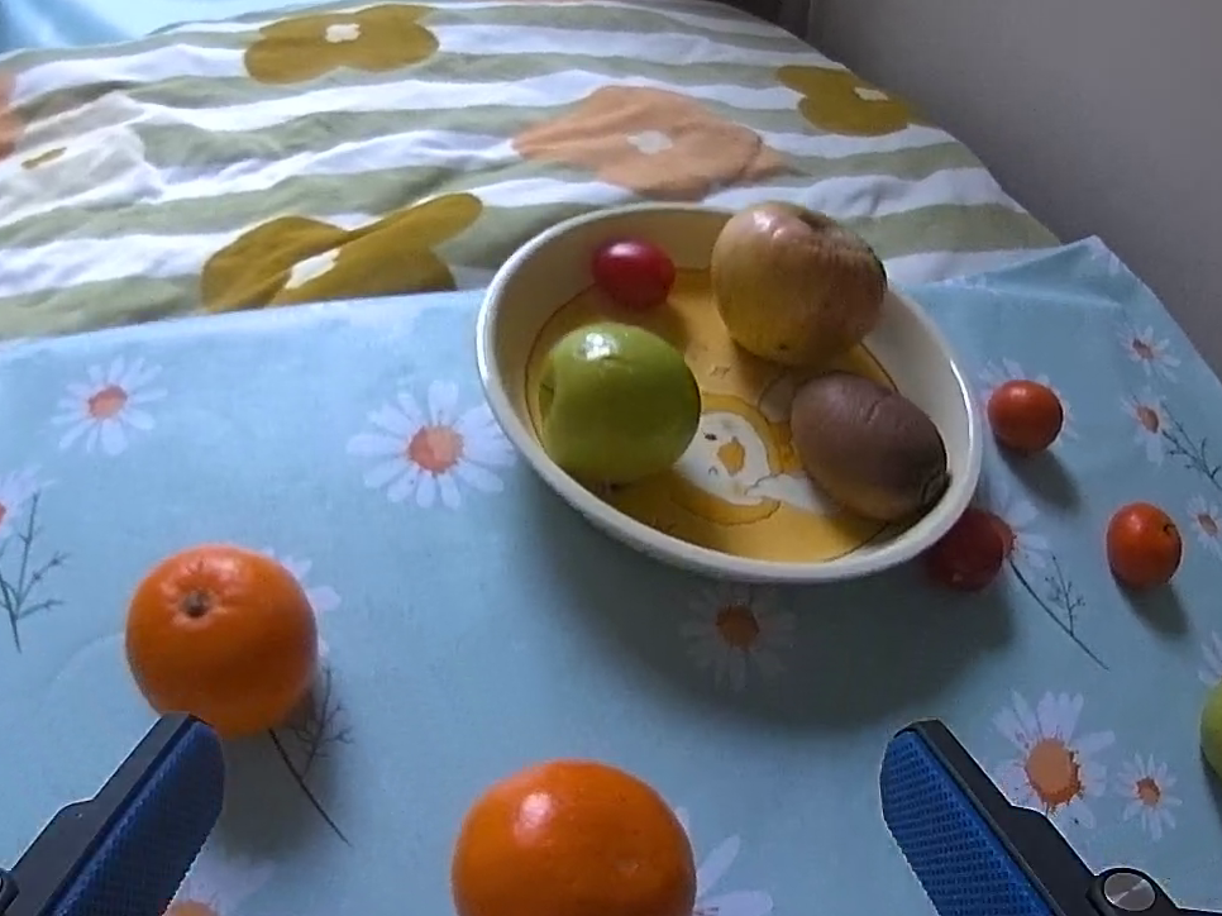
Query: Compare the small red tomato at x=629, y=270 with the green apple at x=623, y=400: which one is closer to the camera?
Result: The green apple is nearer the lens.
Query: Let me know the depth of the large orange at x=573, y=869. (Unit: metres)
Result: I'd say 0.156m.
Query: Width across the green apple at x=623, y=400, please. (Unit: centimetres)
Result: Roughly 5.1cm.
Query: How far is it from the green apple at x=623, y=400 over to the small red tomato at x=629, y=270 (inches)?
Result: approx 4.2in
